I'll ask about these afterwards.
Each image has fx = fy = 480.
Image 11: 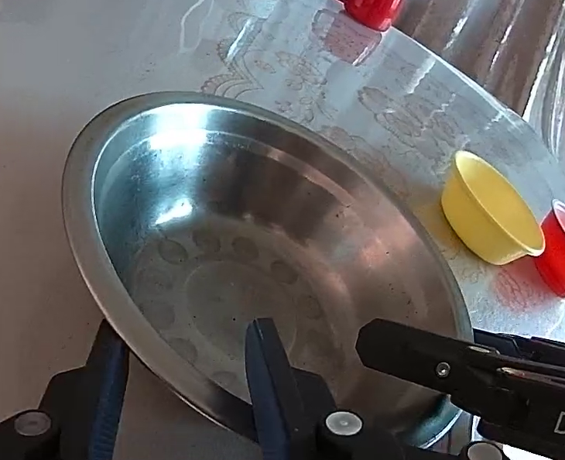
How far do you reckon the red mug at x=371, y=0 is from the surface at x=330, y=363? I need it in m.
About 0.688 meters.
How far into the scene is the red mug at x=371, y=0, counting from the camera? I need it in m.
About 0.719 meters.
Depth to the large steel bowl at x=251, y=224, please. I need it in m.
About 0.229 meters.
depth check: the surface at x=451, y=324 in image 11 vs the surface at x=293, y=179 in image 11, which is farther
The surface at x=293, y=179 in image 11.
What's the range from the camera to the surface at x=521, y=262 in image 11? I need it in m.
About 0.429 meters.
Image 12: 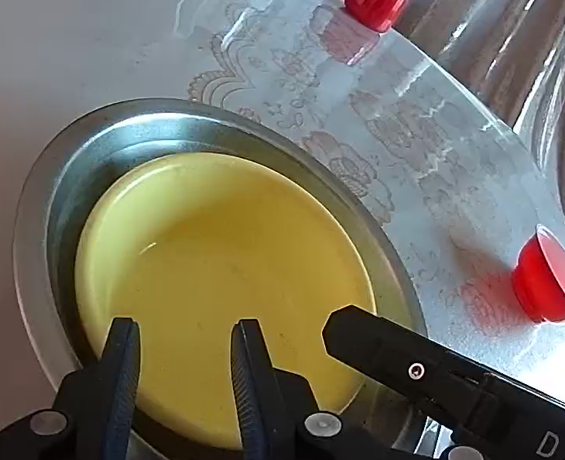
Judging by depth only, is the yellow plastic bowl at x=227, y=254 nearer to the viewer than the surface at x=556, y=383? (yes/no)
Yes.
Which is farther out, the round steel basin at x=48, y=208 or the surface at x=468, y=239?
The surface at x=468, y=239.
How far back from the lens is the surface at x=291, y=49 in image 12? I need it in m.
About 0.470 meters.
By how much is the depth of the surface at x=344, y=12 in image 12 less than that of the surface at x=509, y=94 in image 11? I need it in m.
1.022 meters.
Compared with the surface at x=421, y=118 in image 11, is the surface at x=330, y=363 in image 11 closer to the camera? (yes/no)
Yes.
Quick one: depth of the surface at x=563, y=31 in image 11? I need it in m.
About 1.607 meters.
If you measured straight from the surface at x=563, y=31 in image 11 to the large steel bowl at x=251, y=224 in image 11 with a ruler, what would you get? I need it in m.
About 2.007 meters.
